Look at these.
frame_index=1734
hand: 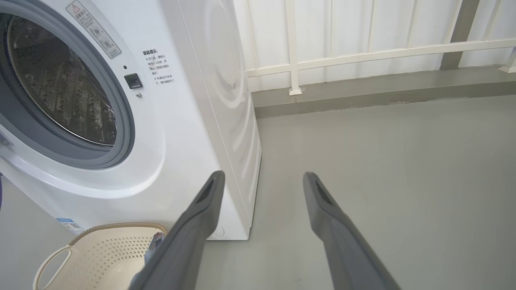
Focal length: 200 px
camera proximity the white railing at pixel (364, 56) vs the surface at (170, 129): The surface at (170, 129).
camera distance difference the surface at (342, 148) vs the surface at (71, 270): 293 mm.
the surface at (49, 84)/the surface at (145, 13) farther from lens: The surface at (49, 84).
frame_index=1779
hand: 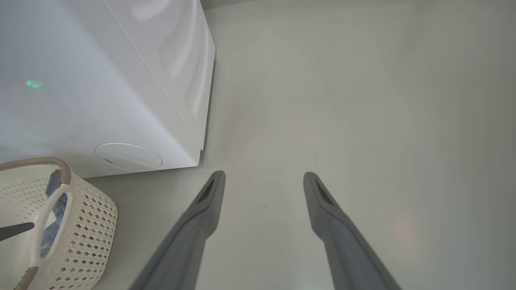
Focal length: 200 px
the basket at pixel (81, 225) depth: 280 mm.
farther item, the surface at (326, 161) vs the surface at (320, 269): The surface at (326, 161).
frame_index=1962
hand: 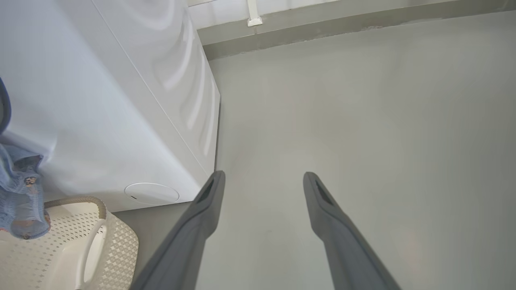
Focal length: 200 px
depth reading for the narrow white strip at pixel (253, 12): 834 mm.
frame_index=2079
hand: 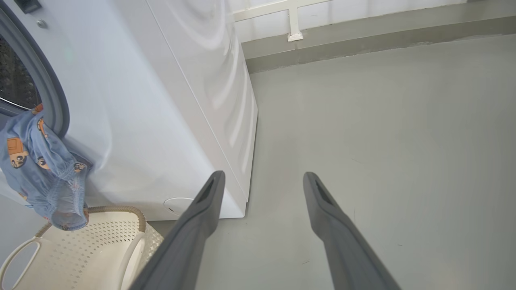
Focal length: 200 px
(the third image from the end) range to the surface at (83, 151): 313 mm.
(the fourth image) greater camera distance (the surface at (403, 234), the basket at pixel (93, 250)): The basket at pixel (93, 250).
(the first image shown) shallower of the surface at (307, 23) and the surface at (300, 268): The surface at (300, 268).
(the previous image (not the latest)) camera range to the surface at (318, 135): 506 mm.
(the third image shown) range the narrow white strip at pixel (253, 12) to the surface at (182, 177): 796 mm.
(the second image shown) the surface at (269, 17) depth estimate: 644 mm.
